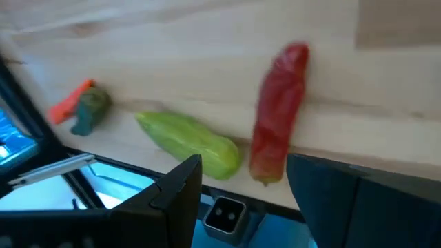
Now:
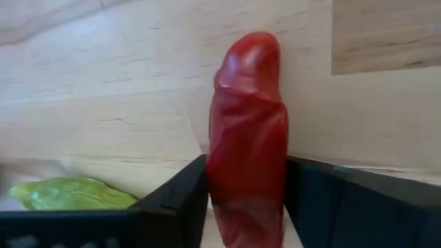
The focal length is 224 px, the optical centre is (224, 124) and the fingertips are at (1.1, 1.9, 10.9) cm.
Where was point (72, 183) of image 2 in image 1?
[172, 116]
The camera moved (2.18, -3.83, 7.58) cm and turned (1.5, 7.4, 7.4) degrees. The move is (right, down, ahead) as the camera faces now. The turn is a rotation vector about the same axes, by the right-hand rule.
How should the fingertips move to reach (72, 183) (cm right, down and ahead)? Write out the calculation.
In image 1: (172, 116)
Lens distortion: small
Corrected for the turn = (172, 116) rotated by (-1.5, -7.4, -7.4) degrees = (140, 131)
Parallax in x = 140 − 72 = 68 px
Pixels from centre = 140 − 224 = -84 px
Depth = (focal length × move right − pixels from centre × move ahead) ÷ parallax = (224 × 2.18 − (-84) × 7.58) ÷ 68 = (488.32 − (-636.72)) ÷ 68 = 1125.04 ÷ 68 = 16.5 cm
Right of the camera ≈ -11.4 cm
Down from the camera ≈ 4.4 cm
From the fingertips = (right, down, depth) − fingertips = (-11.4, 4.4, 16.5) − (1.1, 1.9, 10.9) = (-12.5, 2.5, 5.6) cm
Between the fingers? no
